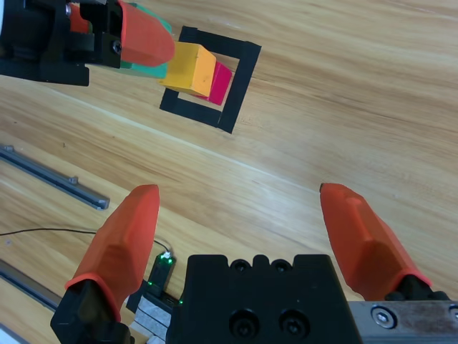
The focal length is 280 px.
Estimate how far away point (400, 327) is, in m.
0.069
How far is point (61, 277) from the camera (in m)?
0.435
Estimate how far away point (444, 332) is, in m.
0.069
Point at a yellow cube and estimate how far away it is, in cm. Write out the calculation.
Pixel: (191, 67)
Edges: (183, 91), (194, 44)
Span in pixels = sqrt((194 - 183)**2 + (91 - 44)**2) = 48 px
Real span ~ 4.3 cm
Distance from the camera = focal length * real span / span in pixels = 280 * 4.3 / 48 = 25.1 cm
